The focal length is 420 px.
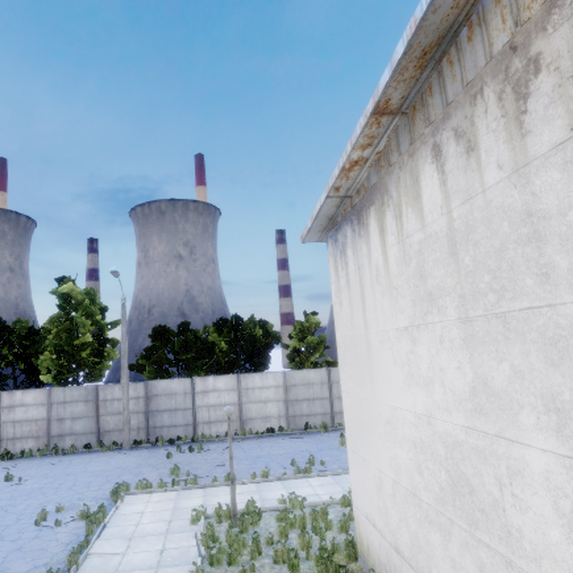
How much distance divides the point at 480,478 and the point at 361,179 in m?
5.53

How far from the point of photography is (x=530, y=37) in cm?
420

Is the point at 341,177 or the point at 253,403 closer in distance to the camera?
the point at 341,177

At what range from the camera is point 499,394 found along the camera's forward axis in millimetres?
4929

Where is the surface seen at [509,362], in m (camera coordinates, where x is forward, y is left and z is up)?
(4.75, -2.36, -0.81)

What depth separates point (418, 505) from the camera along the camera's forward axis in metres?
7.03

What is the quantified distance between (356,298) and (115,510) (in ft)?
37.8

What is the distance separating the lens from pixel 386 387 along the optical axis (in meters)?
8.01

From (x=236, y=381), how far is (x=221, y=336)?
5142 mm

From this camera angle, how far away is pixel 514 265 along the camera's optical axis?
4.59 metres

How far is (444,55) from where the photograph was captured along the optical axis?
556 centimetres

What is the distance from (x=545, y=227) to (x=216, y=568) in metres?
10.3

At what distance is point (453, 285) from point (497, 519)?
2775mm

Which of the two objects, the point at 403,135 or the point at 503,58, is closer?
the point at 503,58

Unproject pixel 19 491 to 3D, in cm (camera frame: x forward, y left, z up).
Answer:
(1664, 1115, -853)

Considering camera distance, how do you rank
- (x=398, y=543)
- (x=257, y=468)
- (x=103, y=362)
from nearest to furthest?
(x=398, y=543) → (x=257, y=468) → (x=103, y=362)

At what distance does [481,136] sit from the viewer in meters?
4.97

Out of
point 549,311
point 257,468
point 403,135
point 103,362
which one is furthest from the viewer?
point 103,362

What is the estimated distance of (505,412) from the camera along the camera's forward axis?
4861 mm

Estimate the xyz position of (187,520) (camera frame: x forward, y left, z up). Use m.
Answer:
(13.03, 3.14, -7.34)

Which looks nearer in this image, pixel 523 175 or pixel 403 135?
pixel 523 175

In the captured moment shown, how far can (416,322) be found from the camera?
22.0 feet

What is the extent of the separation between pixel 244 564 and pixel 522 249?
9789 mm
